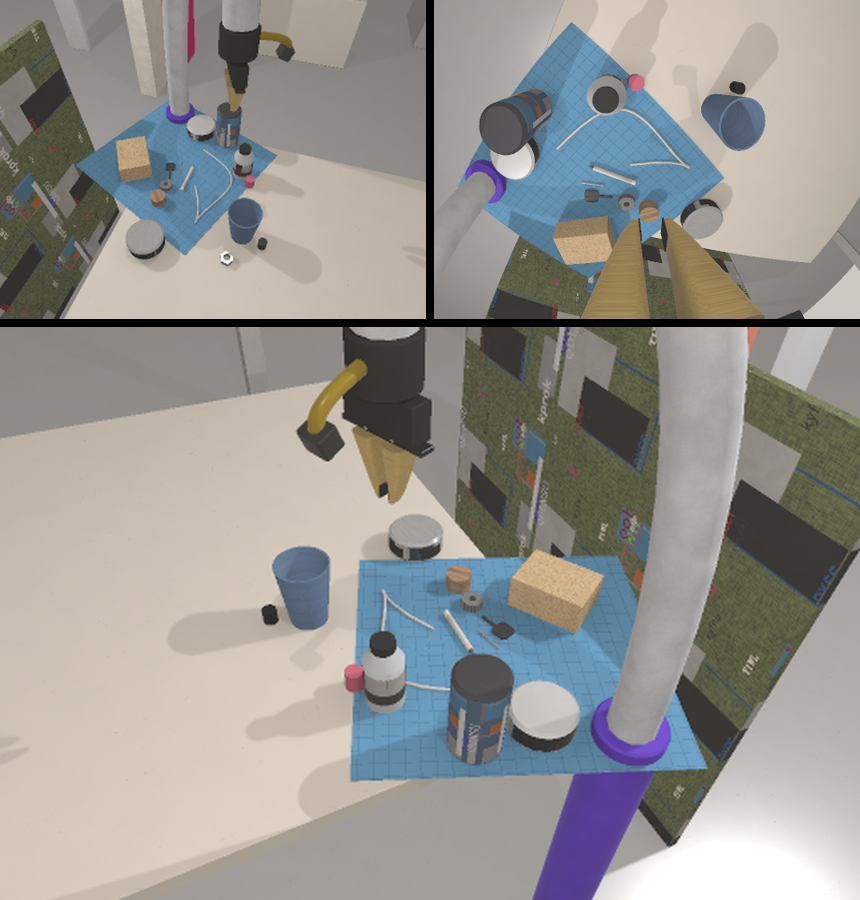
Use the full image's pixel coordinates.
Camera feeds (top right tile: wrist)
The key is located 30.0 centimetres from the end effector's fingertips.
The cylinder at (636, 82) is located 23.7 centimetres from the end effector's fingertips.
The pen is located 27.0 centimetres from the end effector's fingertips.
